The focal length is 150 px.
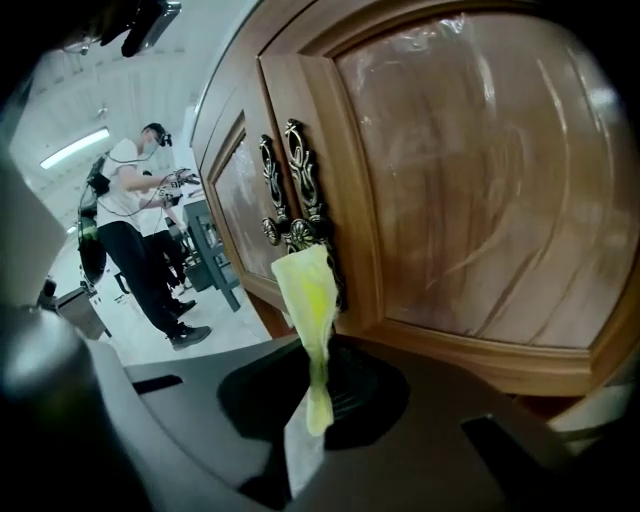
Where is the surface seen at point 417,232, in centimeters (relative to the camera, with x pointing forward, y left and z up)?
(6.8, -5.0, 1.3)

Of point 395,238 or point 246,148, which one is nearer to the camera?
point 395,238

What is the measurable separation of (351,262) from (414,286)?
41 millimetres

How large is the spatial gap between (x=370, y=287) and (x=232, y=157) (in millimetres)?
206

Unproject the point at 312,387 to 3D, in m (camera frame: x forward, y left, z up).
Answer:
(0.089, 0.005, -0.093)

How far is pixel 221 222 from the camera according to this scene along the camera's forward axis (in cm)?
26.6

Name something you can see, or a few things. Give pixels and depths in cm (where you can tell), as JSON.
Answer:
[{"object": "person", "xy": [129, 231]}, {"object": "cabinet doors", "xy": [479, 169]}, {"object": "dark handles", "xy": [309, 190], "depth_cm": 8.7}, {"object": "yellow cloth", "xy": [304, 291]}]

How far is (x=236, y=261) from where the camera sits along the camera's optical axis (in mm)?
297

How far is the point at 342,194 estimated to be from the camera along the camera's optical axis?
0.260 feet

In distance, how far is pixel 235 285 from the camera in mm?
954

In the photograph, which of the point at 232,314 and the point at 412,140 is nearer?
the point at 412,140

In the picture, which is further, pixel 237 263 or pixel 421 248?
pixel 237 263

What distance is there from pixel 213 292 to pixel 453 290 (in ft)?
5.853

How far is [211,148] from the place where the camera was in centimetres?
16.9

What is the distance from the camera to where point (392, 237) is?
0.077 m

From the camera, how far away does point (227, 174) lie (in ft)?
0.581

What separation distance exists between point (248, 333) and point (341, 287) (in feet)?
2.717

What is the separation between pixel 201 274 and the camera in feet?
4.882
